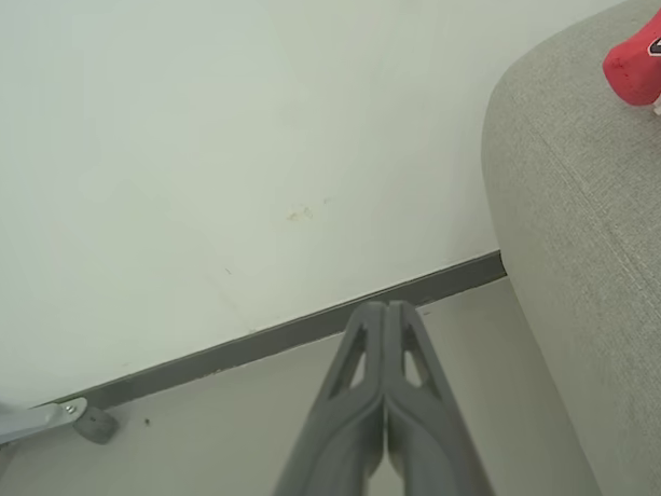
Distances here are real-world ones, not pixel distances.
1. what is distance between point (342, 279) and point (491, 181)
29.0 cm
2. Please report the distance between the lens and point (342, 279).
73.3 cm
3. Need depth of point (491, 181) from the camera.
50.4 cm
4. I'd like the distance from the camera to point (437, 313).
72.3 cm
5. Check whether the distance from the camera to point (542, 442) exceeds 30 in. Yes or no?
no
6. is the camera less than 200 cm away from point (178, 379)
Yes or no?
yes
